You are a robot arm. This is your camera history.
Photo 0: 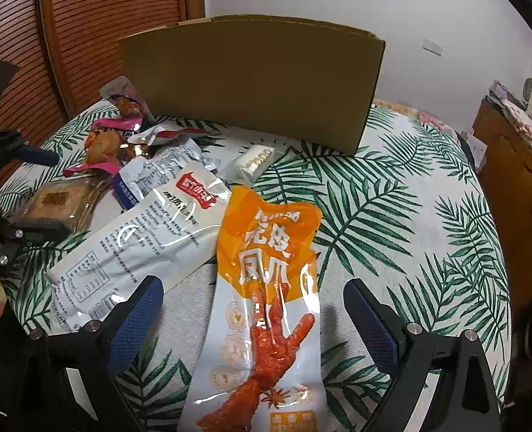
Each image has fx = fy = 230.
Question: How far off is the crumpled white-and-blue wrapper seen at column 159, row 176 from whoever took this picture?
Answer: approximately 17.0 cm

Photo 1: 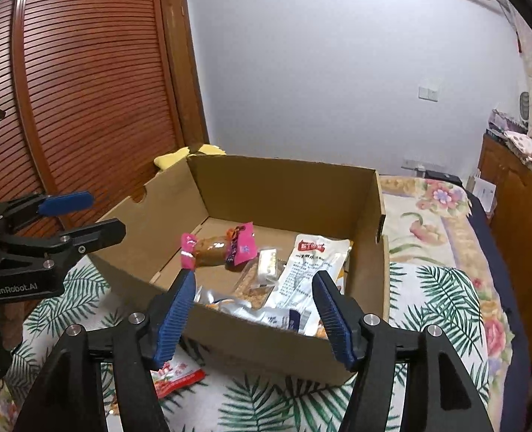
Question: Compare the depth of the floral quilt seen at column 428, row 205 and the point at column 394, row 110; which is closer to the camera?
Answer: the floral quilt seen at column 428, row 205

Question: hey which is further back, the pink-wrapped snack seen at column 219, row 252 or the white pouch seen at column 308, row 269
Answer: the pink-wrapped snack

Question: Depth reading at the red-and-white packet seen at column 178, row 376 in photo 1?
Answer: approximately 18.4 cm

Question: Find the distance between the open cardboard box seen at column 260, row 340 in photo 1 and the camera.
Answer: approximately 14.1 cm

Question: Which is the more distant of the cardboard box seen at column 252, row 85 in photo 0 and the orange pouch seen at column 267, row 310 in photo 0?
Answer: the cardboard box

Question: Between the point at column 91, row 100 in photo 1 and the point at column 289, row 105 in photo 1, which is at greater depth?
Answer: the point at column 289, row 105 in photo 1

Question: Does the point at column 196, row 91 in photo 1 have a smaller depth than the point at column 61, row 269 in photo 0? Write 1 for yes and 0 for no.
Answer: 0

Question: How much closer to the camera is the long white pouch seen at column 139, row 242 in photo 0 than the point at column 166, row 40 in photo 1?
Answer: 66.5 cm

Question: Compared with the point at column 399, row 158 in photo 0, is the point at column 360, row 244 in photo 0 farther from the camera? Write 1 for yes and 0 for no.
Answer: 0

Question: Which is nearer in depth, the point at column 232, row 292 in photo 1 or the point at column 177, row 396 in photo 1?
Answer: the point at column 177, row 396 in photo 1

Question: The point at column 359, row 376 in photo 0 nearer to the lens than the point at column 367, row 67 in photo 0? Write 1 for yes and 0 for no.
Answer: 1

